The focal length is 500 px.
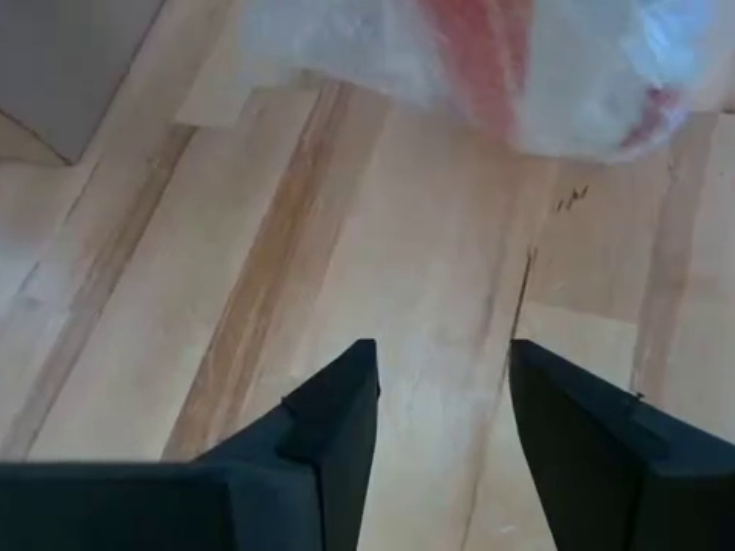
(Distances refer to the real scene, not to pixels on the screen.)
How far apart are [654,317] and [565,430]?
5.27 inches

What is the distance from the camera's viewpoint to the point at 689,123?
20.6 centimetres

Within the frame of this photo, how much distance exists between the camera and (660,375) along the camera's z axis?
6.89 inches

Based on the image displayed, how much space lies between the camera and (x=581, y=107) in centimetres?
22.3

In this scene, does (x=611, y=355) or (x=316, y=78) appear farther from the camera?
(x=316, y=78)

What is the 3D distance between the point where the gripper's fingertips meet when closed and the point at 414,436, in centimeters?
9.6

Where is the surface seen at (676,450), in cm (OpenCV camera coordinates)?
(3.8, 2.2, 5.8)

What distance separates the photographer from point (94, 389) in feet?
0.807

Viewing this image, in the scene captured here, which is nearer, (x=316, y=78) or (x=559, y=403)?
(x=559, y=403)

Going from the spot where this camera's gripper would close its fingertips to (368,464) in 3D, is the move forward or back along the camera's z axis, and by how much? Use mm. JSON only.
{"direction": "back", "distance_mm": 20}

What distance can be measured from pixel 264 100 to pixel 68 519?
27.7 cm

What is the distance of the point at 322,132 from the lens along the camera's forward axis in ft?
0.866

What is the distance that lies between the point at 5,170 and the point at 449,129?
0.923 ft

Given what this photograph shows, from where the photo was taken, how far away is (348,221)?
0.784 feet

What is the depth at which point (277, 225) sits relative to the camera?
25.0cm

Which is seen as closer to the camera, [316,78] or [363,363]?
[363,363]

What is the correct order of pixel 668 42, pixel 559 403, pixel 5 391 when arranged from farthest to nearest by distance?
pixel 5 391 → pixel 668 42 → pixel 559 403

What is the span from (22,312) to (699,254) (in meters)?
0.331

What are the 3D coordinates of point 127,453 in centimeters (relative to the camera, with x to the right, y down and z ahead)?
(-10.7, 8.0, 22.8)

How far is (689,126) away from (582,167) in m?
0.049

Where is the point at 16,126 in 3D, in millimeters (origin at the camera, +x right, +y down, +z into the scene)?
(-186, -79, 277)

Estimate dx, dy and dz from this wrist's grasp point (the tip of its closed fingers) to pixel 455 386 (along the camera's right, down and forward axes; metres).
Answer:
(0.017, 0.024, 0.087)

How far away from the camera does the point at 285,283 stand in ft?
0.775

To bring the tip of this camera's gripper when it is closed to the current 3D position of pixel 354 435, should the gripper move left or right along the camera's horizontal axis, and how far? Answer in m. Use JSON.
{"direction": "left", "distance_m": 0.020}

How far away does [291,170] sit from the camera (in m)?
0.261

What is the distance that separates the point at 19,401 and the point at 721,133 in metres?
0.351

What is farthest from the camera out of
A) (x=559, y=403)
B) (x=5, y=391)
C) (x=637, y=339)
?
(x=5, y=391)
